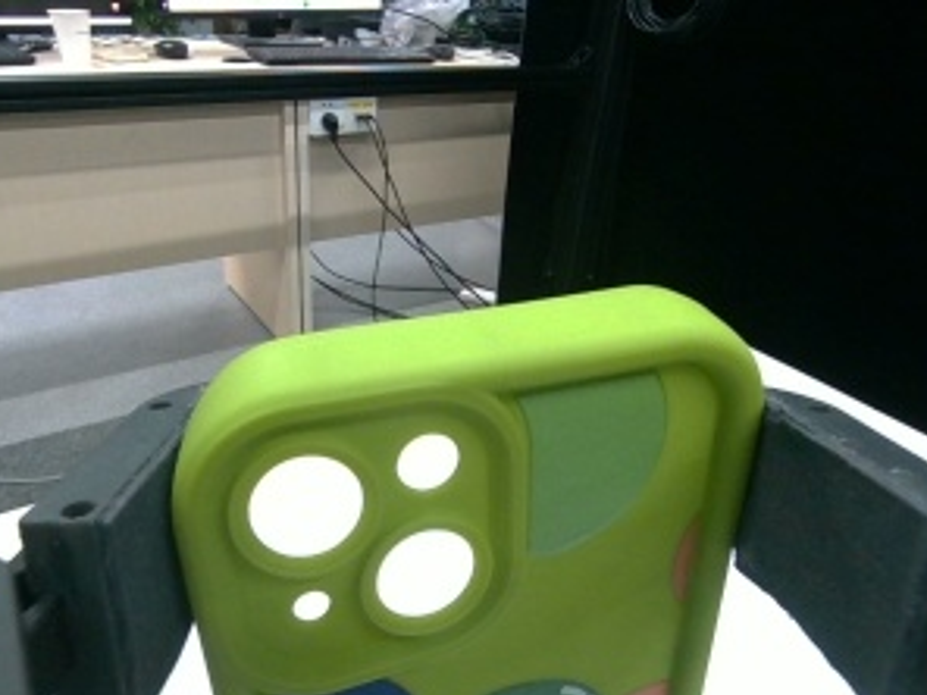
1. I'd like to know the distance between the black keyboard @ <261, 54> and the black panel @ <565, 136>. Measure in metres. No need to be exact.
0.70
